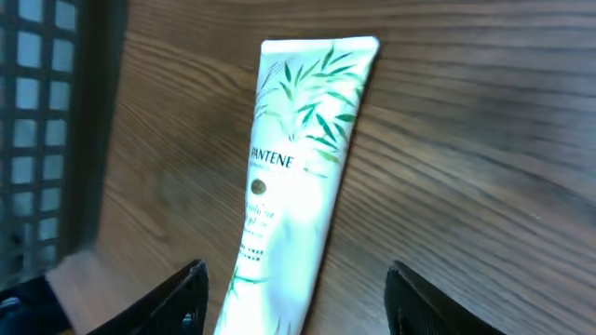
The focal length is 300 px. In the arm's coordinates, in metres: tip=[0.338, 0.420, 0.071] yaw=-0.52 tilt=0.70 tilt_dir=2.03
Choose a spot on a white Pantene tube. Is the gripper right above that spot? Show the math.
White Pantene tube: at (313, 71)
Spot straight below the gripper: (379, 226)
Gap right in the picture: about -0.032 m
Gap up in the picture: about 0.081 m
Picture right, in the arm's axes = (cos(yaw), sin(yaw)) = (cos(-0.52), sin(-0.52)) = (0.868, -0.497)
Picture up, in the arm's axes = (-sin(yaw), cos(yaw)) = (0.497, 0.868)
Move = gap right * picture right + gap up * picture up = -0.032 * (0.868, -0.497) + 0.081 * (0.497, 0.868) = (0.012, 0.086) m
Target = tip + move = (0.338, 0.420) + (0.012, 0.086) = (0.350, 0.506) m
Distance to move = sqrt(0.012^2 + 0.086^2) = 0.087 m
Lined up (within 0.02 m)? 0.087 >= 0.02, so no
